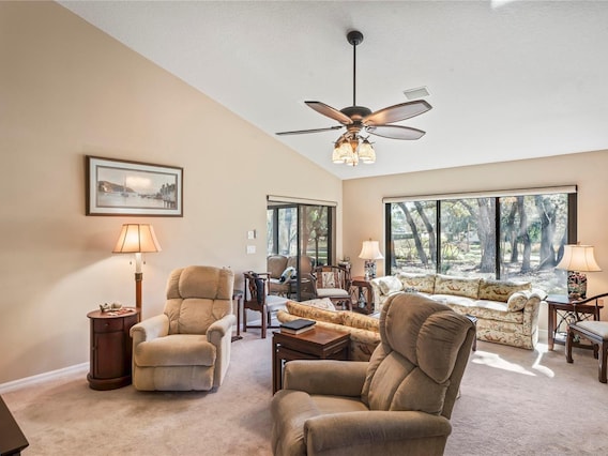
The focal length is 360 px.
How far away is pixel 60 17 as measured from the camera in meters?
3.59

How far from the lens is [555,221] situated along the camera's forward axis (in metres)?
4.92

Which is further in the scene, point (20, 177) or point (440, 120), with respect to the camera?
point (440, 120)

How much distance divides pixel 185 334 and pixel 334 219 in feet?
13.4

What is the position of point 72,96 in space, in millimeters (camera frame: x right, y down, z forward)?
(-2362, -1337, 3667)

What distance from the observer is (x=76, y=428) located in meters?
2.65

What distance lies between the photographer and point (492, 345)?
4505 millimetres

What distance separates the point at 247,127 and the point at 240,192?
97 centimetres

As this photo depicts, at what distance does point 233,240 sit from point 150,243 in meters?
1.49

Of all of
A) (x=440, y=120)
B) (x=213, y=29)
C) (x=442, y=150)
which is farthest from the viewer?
(x=442, y=150)

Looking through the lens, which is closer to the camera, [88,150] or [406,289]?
[88,150]

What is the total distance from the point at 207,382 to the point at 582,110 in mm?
4620

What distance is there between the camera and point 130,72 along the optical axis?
4.07 metres

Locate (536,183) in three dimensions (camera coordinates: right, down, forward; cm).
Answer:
(328, -62, 498)

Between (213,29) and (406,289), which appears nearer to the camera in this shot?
(213,29)

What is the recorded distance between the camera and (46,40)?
3.51m

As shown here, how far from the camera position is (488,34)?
2.87 meters

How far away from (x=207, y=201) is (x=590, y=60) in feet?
14.1

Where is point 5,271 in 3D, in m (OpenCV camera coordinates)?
(-2.73, 0.40, 3.30)

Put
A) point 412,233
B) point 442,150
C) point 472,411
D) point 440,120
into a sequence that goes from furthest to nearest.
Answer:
1. point 412,233
2. point 442,150
3. point 440,120
4. point 472,411

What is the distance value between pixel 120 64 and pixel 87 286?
246 cm

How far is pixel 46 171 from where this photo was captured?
3.51 m

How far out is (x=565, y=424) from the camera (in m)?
2.67
